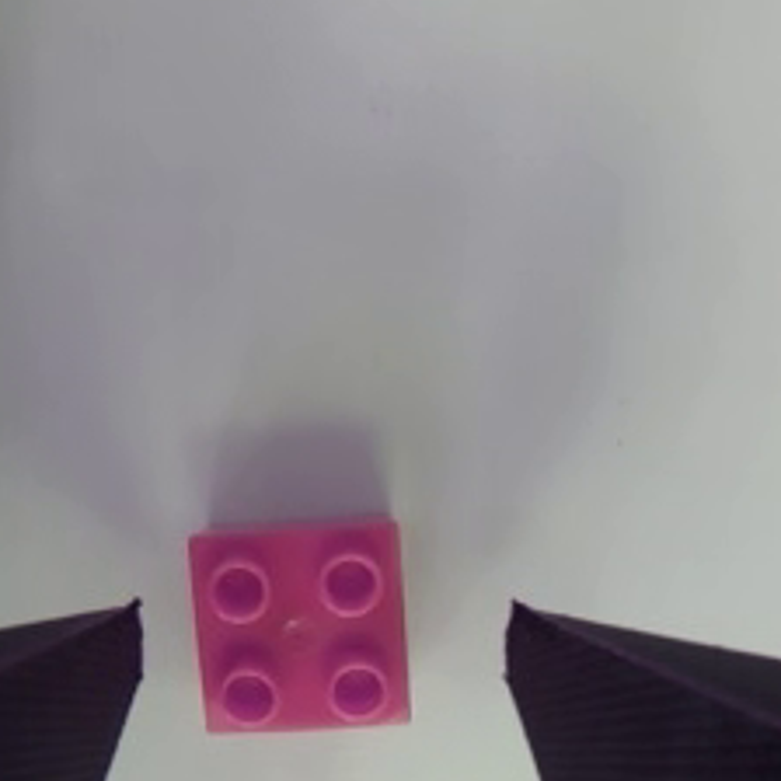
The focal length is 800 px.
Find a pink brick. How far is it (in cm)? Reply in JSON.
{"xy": [301, 632], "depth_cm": 11.4}
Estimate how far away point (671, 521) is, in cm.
13.5
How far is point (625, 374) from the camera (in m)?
0.136
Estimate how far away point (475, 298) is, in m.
0.136
